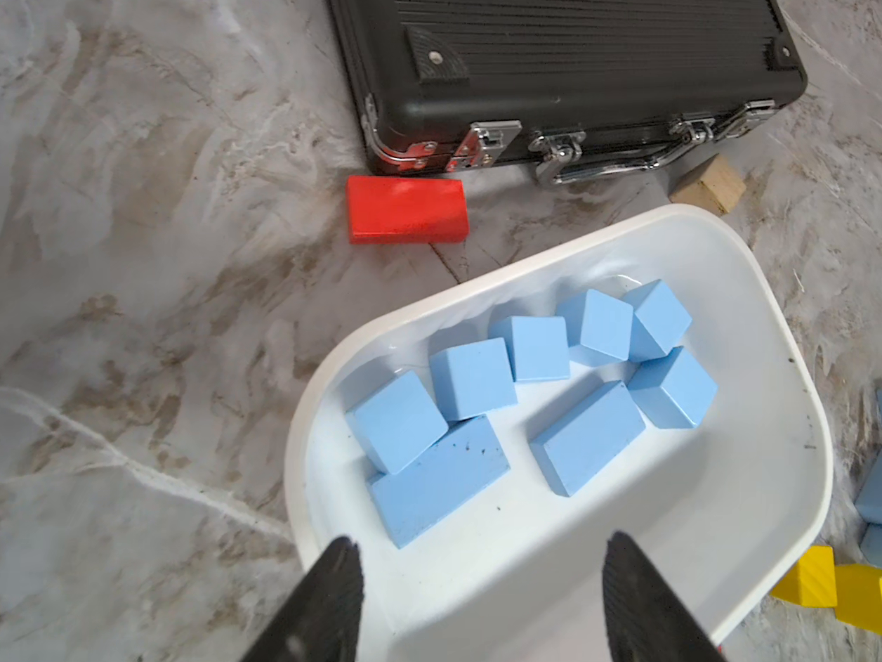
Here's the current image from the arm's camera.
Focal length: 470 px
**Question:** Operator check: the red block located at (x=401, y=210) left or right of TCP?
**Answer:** left

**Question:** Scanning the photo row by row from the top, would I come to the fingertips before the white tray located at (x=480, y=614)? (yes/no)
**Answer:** yes

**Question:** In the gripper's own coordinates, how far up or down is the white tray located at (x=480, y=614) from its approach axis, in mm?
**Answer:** 137 mm down

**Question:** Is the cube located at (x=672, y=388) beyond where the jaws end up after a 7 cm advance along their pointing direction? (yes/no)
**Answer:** yes

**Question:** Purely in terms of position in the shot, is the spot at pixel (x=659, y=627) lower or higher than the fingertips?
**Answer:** lower

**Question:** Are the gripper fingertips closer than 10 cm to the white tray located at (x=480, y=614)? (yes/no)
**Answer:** no

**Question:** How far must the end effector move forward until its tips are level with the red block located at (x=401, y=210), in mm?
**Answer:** about 164 mm

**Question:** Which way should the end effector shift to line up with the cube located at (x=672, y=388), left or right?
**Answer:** right

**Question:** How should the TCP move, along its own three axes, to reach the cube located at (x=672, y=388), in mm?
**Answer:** 101 mm right / 73 mm down / 141 mm forward

